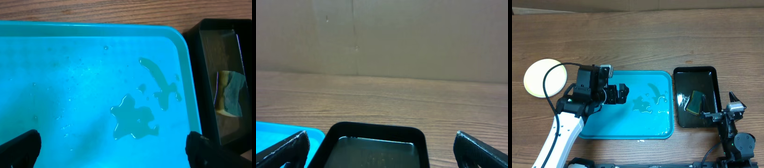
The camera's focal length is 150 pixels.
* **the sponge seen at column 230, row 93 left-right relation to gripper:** right
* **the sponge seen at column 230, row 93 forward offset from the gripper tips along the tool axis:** 0.21 m
